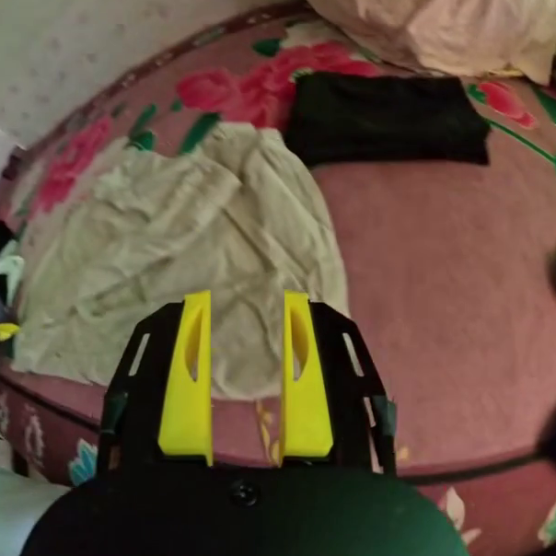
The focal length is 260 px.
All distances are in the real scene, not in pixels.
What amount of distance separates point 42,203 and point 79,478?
939 millimetres

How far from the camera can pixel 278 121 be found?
1.442 ft

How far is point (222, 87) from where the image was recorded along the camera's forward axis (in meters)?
0.56

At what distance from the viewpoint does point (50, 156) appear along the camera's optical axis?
0.92 m

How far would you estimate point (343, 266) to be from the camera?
29.8 cm

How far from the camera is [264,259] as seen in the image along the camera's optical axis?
0.31m

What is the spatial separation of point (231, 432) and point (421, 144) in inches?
16.88

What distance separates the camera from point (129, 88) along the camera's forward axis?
32.94 inches

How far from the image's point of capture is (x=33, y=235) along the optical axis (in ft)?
2.04

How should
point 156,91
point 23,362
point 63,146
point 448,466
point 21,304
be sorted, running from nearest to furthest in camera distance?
point 448,466 < point 23,362 < point 21,304 < point 156,91 < point 63,146

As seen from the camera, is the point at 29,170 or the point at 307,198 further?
the point at 29,170

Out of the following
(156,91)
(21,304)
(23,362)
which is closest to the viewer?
(23,362)

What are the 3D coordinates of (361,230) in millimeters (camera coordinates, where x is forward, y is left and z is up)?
(309, -102, 58)

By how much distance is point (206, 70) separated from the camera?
644 millimetres

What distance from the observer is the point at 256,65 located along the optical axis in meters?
0.56

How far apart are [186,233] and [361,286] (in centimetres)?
25.2

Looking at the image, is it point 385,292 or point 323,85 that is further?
point 323,85

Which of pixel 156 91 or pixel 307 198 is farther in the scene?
pixel 156 91

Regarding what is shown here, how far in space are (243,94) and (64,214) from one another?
593 millimetres

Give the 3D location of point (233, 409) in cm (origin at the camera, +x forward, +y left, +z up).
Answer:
(26.7, 4.8, -14.8)

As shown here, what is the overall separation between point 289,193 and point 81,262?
0.45m

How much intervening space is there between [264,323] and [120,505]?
0.25 metres

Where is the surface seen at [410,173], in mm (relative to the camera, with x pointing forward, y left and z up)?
(319, -182, 142)
